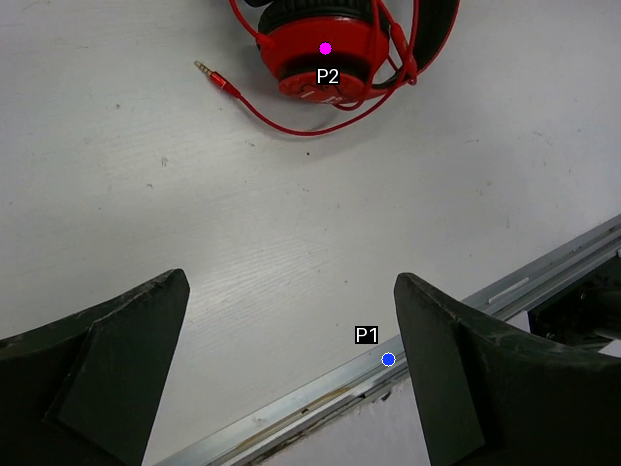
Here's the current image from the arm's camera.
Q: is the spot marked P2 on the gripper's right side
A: Yes
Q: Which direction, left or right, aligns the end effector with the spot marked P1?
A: Right
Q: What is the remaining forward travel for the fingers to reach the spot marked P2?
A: 153 millimeters
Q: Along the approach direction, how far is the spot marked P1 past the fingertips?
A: 56 millimeters
